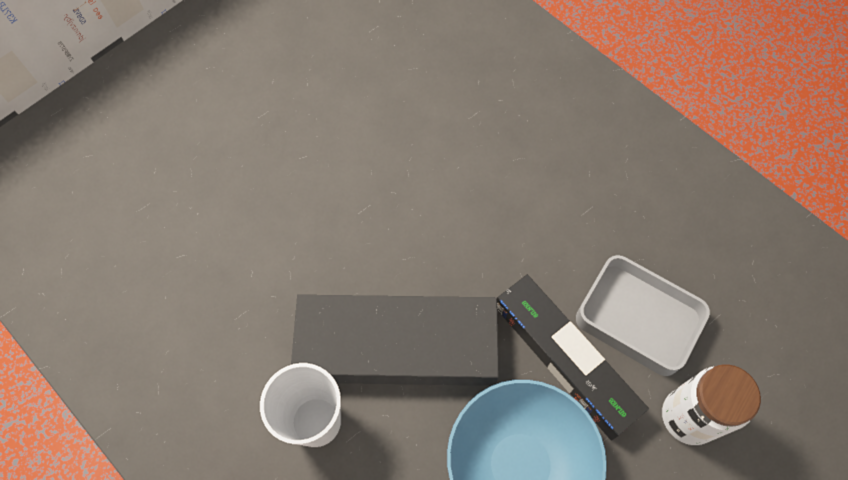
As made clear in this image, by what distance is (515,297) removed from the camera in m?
0.84

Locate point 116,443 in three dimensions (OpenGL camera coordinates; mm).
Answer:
(-336, -223, -820)

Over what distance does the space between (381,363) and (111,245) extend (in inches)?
14.68

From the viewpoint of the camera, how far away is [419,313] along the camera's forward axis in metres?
0.83

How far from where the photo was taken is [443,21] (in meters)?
1.04

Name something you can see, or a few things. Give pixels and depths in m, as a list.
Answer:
- tray (643, 315): 0.868 m
- jar (711, 404): 0.707 m

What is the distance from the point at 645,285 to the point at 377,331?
0.32 metres

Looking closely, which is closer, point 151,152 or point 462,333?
point 462,333

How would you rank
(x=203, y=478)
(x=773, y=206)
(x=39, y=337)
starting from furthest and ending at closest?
(x=773, y=206) → (x=39, y=337) → (x=203, y=478)

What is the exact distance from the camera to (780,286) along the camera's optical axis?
884 millimetres

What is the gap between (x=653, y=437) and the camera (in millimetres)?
817

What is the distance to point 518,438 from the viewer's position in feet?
2.67

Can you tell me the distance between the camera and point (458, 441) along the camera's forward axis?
78.5 cm

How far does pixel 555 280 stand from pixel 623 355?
0.12 m

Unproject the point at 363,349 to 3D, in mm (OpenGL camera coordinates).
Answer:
(-66, -119, -814)

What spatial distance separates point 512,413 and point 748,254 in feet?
1.15

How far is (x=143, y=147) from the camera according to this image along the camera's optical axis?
3.169 ft

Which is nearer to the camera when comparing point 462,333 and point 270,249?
point 462,333
